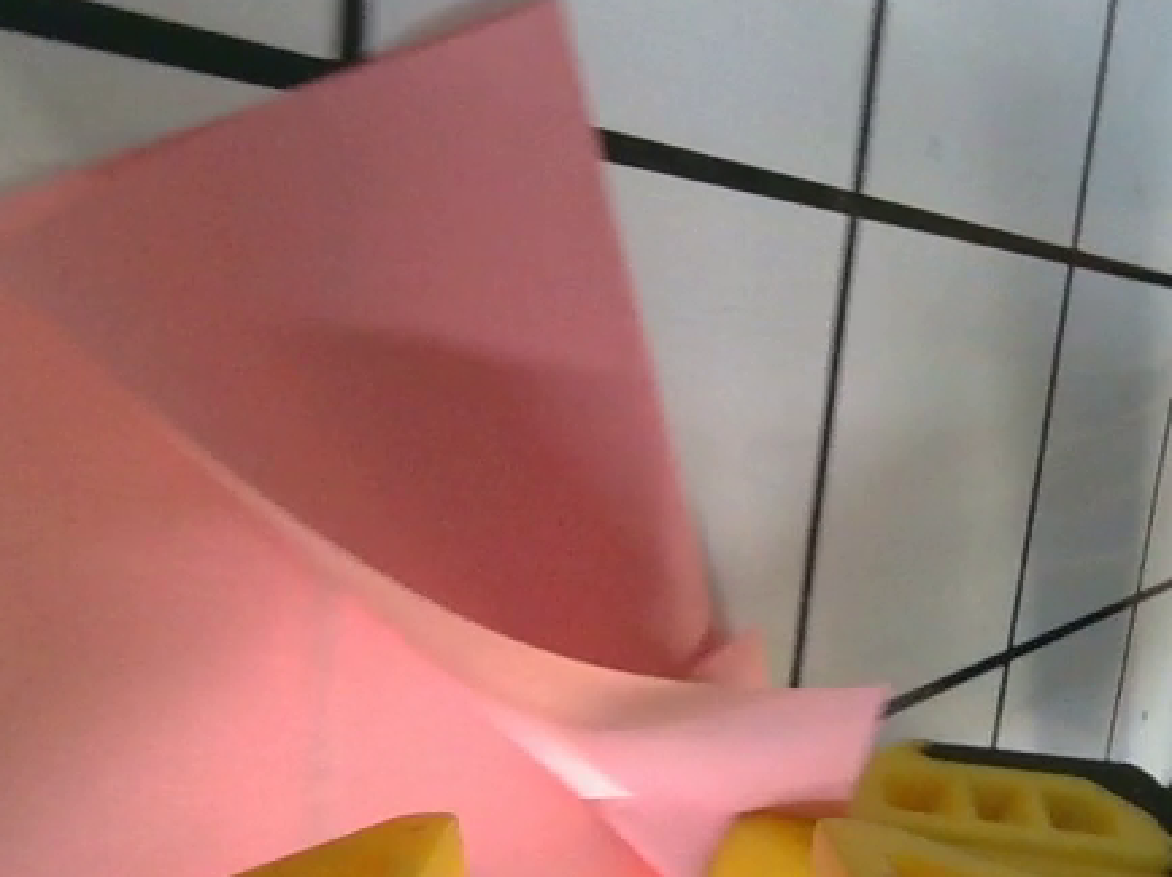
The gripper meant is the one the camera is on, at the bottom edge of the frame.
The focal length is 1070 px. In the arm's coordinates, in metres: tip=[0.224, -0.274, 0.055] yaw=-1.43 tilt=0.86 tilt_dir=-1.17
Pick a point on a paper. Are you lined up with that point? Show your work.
Paper: at (228, 519)
Going straight down, the gripper lands at: (334, 706)
Error right in the picture ≈ -0.011 m
Error up in the picture ≈ 0.025 m
Picture right, in the arm's axes = (cos(yaw), sin(yaw)) = (cos(-1.43), sin(-1.43)) = (0.140, -0.990)
Picture up, in the arm's axes = (-sin(yaw), cos(yaw)) = (0.990, 0.140)
Move = error right × picture right + error up × picture up = -0.011 × (0.140, -0.990) + 0.025 × (0.990, 0.140) = (0.023, 0.014) m
Goal = tip + move = (0.224, -0.274) + (0.023, 0.014) = (0.247, -0.260) m
Length of the move = √(0.023² + 0.014²) = 0.027 m
Lined up (within 0.02 m)? 0.027 ≥ 0.02, so no
